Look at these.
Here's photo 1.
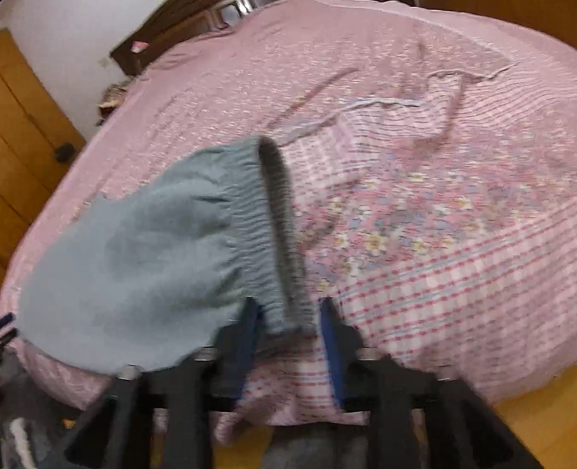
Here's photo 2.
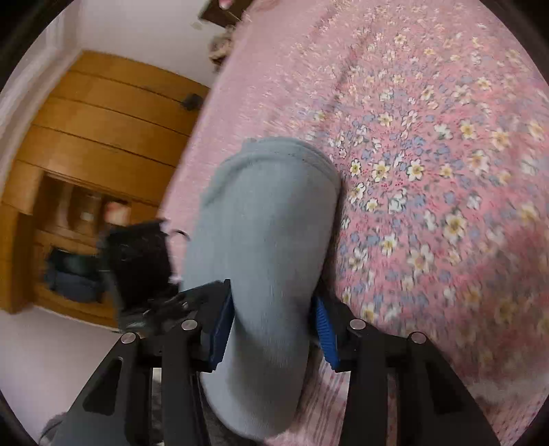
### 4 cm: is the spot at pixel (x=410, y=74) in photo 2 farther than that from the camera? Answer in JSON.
{"answer": true}

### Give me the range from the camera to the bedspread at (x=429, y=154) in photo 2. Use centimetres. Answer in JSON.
{"answer_cm": 7.8}

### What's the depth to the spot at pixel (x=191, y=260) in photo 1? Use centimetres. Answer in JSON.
{"answer_cm": 17.2}

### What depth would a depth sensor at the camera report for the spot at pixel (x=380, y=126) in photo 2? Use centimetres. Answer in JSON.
{"answer_cm": 10.3}

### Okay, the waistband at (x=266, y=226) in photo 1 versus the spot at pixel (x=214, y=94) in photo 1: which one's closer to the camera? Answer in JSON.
{"answer": "waistband at (x=266, y=226) in photo 1"}

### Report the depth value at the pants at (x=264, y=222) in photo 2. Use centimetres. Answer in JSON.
{"answer_cm": 10.3}

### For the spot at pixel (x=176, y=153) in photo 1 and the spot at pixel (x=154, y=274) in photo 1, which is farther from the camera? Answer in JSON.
{"answer": "spot at pixel (x=176, y=153) in photo 1"}

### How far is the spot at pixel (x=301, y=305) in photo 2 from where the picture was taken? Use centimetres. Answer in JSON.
{"answer_cm": 10.1}

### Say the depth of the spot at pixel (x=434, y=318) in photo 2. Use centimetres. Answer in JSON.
{"answer_cm": 6.4}

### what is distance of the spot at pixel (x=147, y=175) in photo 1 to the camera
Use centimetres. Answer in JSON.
{"answer_cm": 33.5}

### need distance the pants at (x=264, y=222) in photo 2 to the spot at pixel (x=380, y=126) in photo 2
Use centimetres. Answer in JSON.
{"answer_cm": 8.8}

